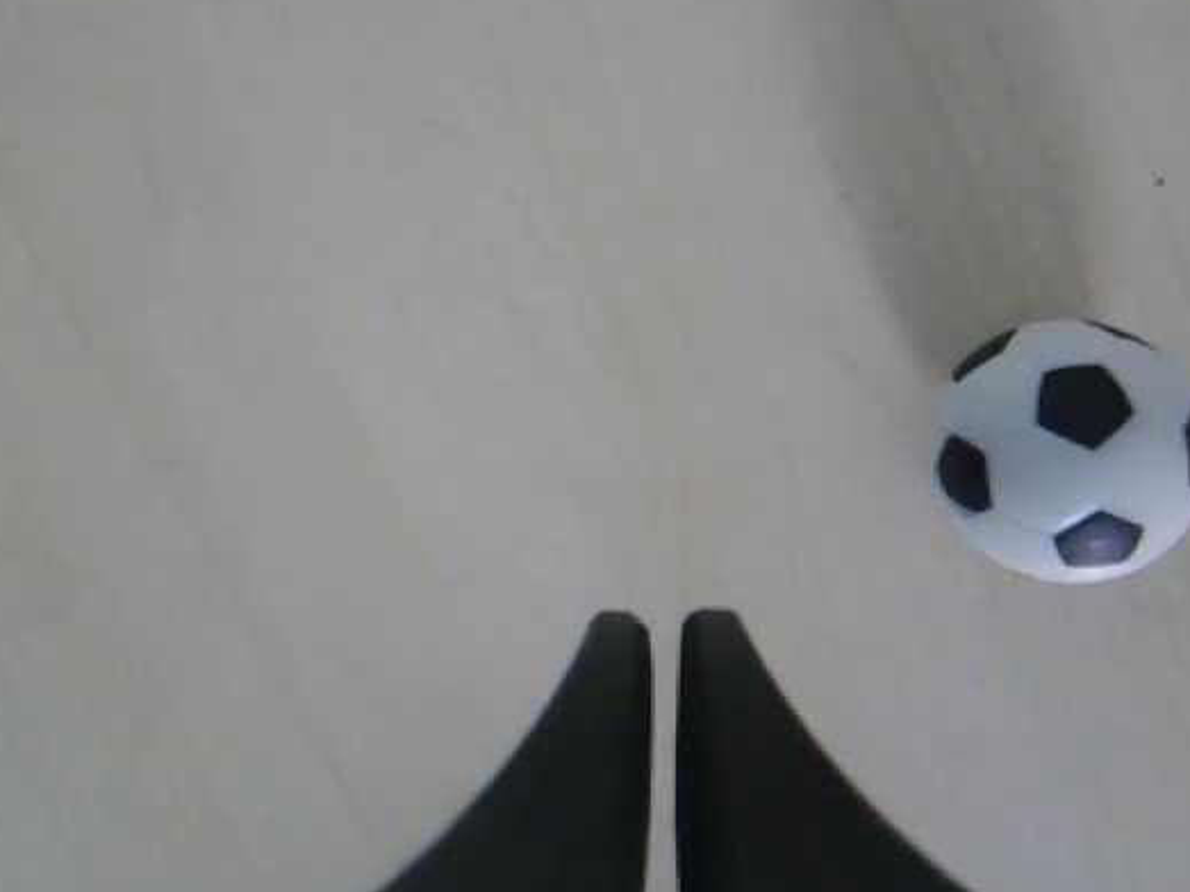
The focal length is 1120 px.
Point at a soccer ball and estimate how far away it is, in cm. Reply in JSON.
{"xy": [1072, 465], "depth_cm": 13.4}
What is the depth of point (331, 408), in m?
0.18
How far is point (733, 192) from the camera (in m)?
0.17
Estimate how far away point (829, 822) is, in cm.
7.7
